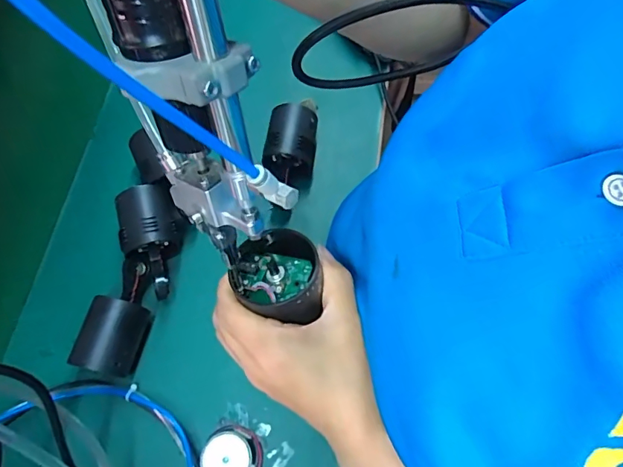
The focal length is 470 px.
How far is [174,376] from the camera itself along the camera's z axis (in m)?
0.474

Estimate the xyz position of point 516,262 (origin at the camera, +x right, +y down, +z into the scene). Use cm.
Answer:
(7.2, 1.0, 16.6)

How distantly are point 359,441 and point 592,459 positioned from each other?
14.9cm

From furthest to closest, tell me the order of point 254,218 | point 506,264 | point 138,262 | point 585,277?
point 138,262
point 254,218
point 506,264
point 585,277

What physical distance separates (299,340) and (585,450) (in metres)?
0.154

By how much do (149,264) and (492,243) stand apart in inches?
15.16

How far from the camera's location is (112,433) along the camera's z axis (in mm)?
443

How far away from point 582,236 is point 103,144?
53.1cm

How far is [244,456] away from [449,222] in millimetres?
322

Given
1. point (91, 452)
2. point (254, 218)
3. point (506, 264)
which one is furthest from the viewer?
point (91, 452)

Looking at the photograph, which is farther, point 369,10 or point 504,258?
point 369,10

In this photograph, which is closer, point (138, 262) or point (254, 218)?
point (254, 218)

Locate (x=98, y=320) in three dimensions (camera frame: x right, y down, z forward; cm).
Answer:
(-19.7, 8.0, 43.9)

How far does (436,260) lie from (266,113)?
1.231 feet

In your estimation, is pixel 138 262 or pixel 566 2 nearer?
pixel 566 2

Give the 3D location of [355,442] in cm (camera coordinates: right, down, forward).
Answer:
(2.5, 11.7, 27.0)

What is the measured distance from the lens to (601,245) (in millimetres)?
146

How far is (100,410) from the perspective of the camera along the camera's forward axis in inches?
17.63

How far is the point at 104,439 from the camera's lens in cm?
44.1

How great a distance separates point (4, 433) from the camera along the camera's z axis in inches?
12.75

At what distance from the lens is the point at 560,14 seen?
180 mm

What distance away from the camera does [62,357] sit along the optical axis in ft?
1.549

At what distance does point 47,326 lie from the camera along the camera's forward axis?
48.4 centimetres
